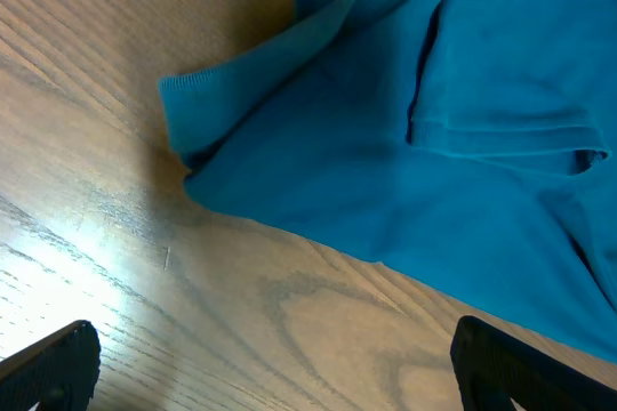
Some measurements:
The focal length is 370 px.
What two moves in the plane normal to the approach direction would put the TCP in line with the garment at (410,133)?
Answer:
Right: 0.097 m, up: 0.007 m
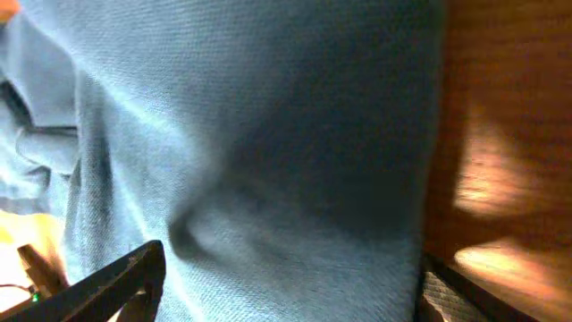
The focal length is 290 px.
What two moves in the plane normal to the approach direction would put the TCP in line with the garment at (255,117)?
Answer:
Left: 0.008 m, up: 0.046 m
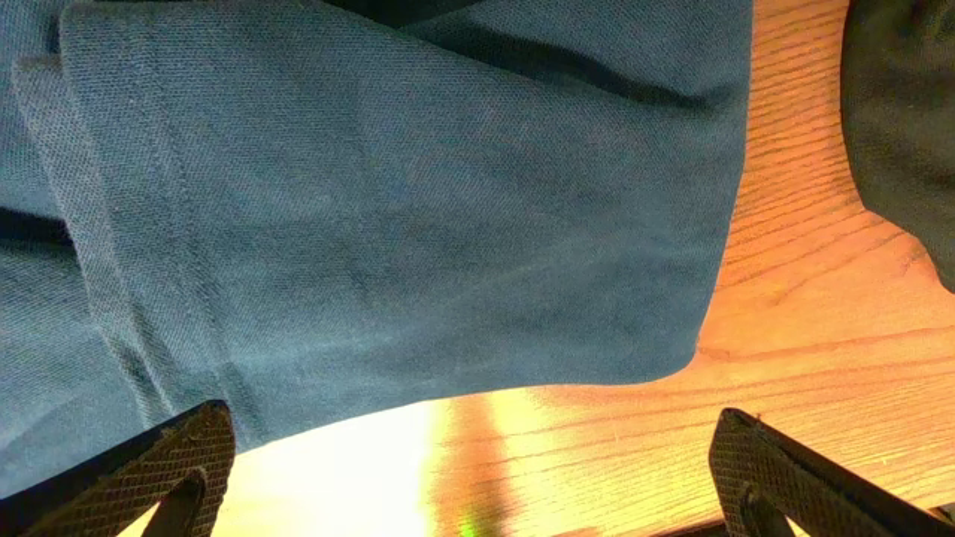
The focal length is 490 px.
What two moves in the plane normal to the approach direction would put the TCP in line with the dark garment at (900,32)?
Answer:
Right: 0.169 m, up: 0.077 m
